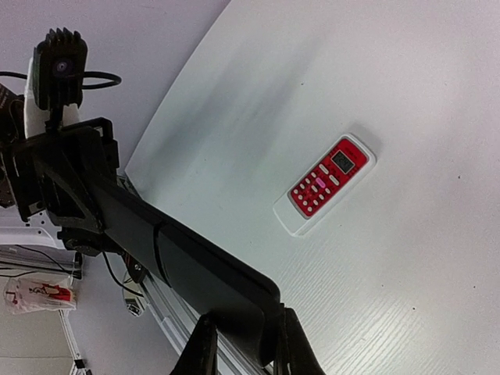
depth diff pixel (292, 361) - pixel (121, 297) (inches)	-17.5
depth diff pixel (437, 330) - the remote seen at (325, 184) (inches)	-4.0
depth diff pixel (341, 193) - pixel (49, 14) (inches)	-2.5
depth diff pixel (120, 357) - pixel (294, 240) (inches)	5.7
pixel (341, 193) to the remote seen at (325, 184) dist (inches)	0.8
